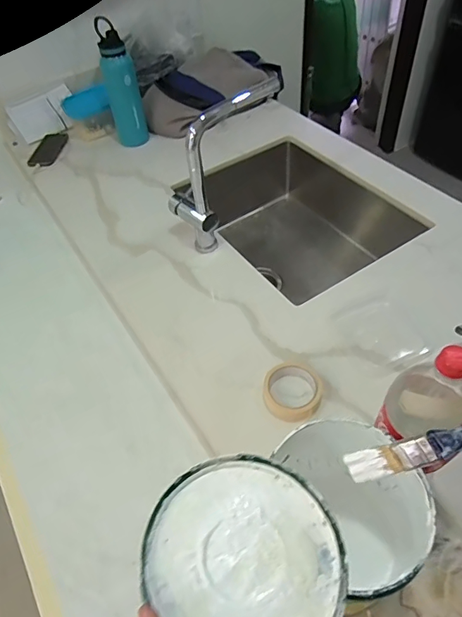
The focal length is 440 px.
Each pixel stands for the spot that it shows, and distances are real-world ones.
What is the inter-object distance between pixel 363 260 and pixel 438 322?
1.333 feet

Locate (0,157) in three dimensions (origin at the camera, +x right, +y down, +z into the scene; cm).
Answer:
(-74.1, -48.6, 142.0)

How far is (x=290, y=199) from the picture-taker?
1461mm

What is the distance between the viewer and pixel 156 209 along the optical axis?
1172mm

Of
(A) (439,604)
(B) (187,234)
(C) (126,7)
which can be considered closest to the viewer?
(A) (439,604)

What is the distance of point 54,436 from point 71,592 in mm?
255

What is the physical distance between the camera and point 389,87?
8.184ft

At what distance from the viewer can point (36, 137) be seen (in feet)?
4.826

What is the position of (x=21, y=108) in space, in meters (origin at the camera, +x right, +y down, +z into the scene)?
(-0.691, -0.660, 1.456)

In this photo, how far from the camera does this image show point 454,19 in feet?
7.184

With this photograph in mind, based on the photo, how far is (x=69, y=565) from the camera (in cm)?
63.1

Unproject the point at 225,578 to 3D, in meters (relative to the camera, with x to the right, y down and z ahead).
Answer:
(-0.004, 0.224, 0.367)

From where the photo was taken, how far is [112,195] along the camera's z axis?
121.5 centimetres

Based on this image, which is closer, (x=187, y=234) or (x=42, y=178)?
(x=187, y=234)

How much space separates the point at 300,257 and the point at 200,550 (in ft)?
3.192

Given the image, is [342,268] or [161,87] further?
[161,87]

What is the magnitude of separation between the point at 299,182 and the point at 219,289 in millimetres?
609

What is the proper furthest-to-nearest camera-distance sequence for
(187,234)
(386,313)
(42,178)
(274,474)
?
(42,178) > (187,234) > (386,313) > (274,474)

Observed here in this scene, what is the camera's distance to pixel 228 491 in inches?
16.22

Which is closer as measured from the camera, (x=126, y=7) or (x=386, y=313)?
(x=386, y=313)

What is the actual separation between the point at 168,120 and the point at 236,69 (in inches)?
13.88

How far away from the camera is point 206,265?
102.8 cm

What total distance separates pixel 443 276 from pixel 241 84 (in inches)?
41.13
